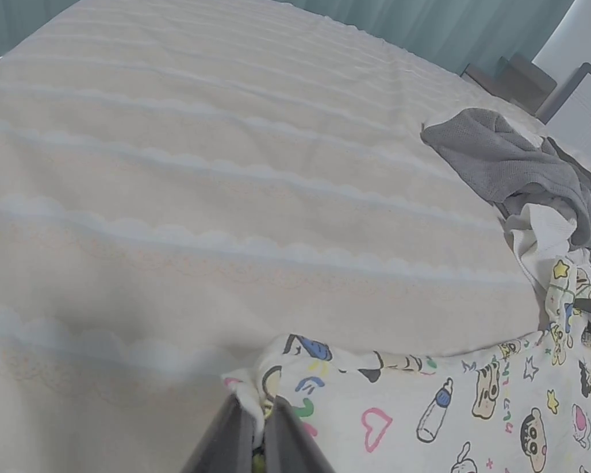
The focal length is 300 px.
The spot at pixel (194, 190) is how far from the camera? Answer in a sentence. The range from the camera to the spot at pixel (194, 190) is 0.206 m.
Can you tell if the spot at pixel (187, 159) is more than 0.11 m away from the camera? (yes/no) yes
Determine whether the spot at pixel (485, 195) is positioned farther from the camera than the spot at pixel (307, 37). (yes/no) no
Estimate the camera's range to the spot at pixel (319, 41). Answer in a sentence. The z-distance from the camera to the spot at pixel (319, 41) is 0.582 m.
